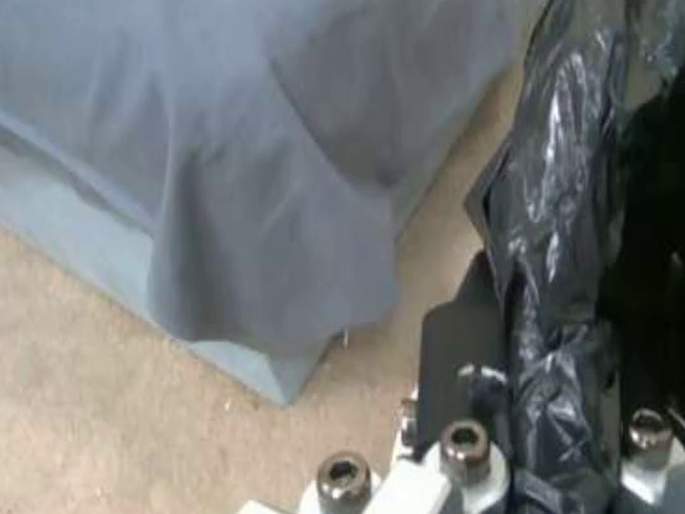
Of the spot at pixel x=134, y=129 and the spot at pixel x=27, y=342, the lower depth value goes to the spot at pixel x=134, y=129.
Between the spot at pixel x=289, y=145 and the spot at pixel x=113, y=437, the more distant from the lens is the spot at pixel x=113, y=437.
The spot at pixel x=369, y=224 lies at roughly 43.0 cm from the camera.
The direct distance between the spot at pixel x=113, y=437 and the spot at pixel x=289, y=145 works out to 35.2 cm.
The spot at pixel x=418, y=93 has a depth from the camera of 51.5 cm.
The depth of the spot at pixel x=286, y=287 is 43.6 cm.
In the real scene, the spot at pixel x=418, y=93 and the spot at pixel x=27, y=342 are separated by 48.3 cm, point to point.
